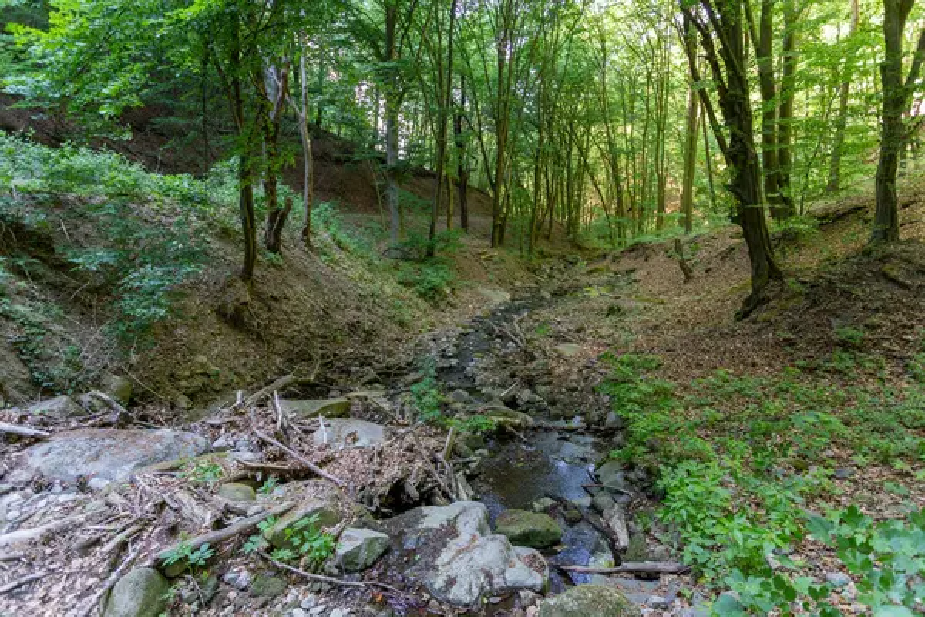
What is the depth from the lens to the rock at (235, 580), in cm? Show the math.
Edges: (221, 578), (252, 578)
Physical span across the view: about 20.8 cm
Span in the image = 252 - 221 = 31 px
Focal length: about 460 px
Distance from the camera = focal length * physical span / span in the image = 460 * 20.8 / 31 = 308.6 cm
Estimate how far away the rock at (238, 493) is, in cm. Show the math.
Edges: (217, 491), (256, 492)
Physical span across the view: about 32.2 cm
Span in the image = sqrt((256 - 217)^2 + (492 - 491)^2) = 39 px
Distance from the camera = focal length * physical span / span in the image = 460 * 32.2 / 39 = 379.8 cm
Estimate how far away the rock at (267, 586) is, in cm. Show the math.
Edges: (250, 584), (287, 585)
Physical span across the view: about 24.6 cm
Span in the image = sqrt((287 - 250)^2 + (585 - 584)^2) = 37 px
Distance from the camera = focal length * physical span / span in the image = 460 * 24.6 / 37 = 305.8 cm
